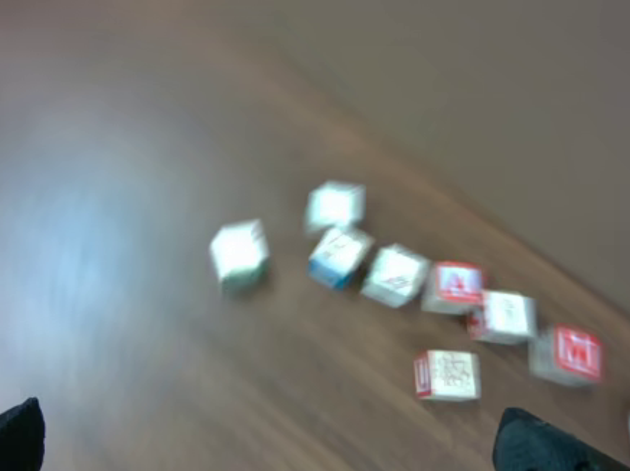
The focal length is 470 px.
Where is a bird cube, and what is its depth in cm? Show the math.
Pixel: (444, 368)
Endpoints: (415, 375), (477, 375)
Size in the image = 477 − 415 = 62 px
Real size ≈ 4.0 cm
Depth = focal length × real size / size in the image = 470 × 4.0 / 62 = 30.3 cm
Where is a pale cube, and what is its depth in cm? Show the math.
Pixel: (454, 280)
Endpoints: (451, 312), (456, 262)
Size in the image = √((456 − 451)² + (312 − 262)²) = 50 px
Real size ≈ 3.7 cm
Depth = focal length × real size / size in the image = 470 × 3.7 / 50 = 34.8 cm
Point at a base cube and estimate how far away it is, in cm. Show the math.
Pixel: (397, 274)
Endpoints: (384, 302), (408, 251)
Size in the image = √((408 − 384)² + (302 − 251)²) = 56 px
Real size ≈ 4.1 cm
Depth = focal length × real size / size in the image = 470 × 4.1 / 56 = 34.4 cm
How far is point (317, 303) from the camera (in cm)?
35.1
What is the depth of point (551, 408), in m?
0.332
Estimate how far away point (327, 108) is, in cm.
42.2
